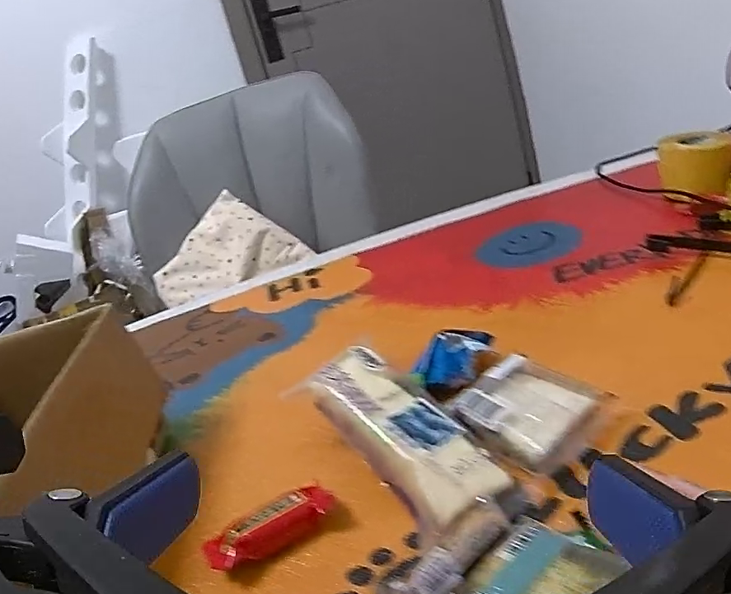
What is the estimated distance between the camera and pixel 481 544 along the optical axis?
0.234 metres

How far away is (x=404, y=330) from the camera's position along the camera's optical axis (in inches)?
17.87

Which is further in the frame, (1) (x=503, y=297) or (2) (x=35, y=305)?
(2) (x=35, y=305)

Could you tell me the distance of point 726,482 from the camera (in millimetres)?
240

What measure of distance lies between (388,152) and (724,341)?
1806mm

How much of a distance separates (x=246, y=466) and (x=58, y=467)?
4.77 inches

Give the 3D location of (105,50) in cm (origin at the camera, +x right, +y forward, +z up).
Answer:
(-84.7, 176.1, 79.8)

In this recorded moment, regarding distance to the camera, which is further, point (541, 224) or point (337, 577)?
point (541, 224)

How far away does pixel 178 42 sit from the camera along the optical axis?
5.911ft

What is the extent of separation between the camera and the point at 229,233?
1.118m

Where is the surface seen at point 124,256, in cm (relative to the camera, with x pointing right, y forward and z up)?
(-75.0, 182.1, 12.8)

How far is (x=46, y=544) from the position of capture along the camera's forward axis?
0.072 meters

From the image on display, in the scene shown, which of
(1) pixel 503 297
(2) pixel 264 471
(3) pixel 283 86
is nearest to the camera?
(2) pixel 264 471

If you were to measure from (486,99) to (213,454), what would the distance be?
1889mm

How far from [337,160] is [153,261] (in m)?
0.391

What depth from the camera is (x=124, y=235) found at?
1849mm

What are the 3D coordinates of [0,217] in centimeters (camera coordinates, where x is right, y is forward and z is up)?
(-129.2, 189.6, 28.4)

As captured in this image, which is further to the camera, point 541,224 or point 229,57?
point 229,57

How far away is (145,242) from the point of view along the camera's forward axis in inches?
43.50

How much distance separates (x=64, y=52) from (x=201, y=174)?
1.054 metres

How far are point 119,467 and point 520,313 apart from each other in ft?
0.929

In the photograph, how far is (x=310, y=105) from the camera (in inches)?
43.22

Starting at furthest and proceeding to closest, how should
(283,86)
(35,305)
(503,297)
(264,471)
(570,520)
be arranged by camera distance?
(35,305)
(283,86)
(503,297)
(264,471)
(570,520)
